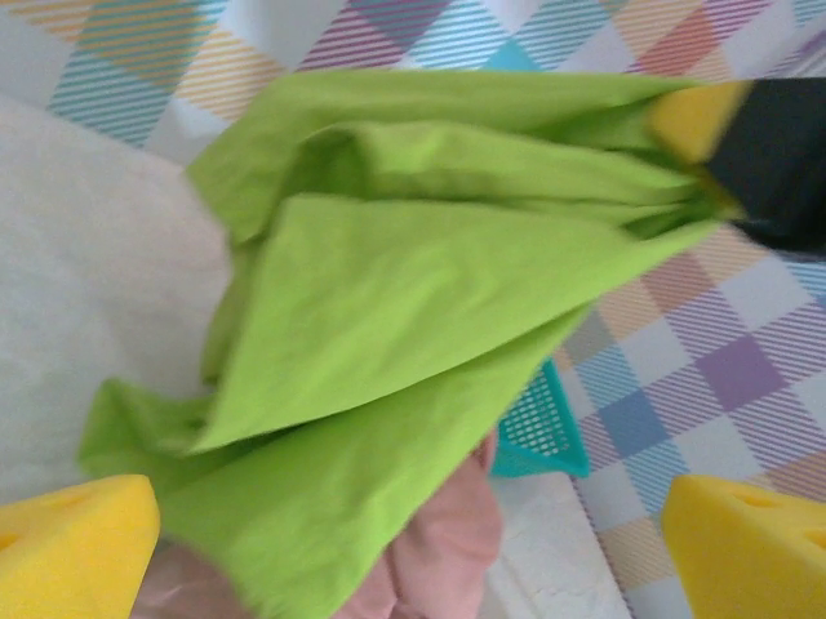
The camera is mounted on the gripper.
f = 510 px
- Euclidean distance to the green shorts seen at (x=426, y=297) from fingertips: 10 cm
- Tool tip up/down in camera frame to the pink shorts seen at (x=439, y=555): down
- the pink shorts seen at (x=439, y=555) left-right relation to gripper: right
- axial distance tip to the pink shorts seen at (x=439, y=555): 19 cm
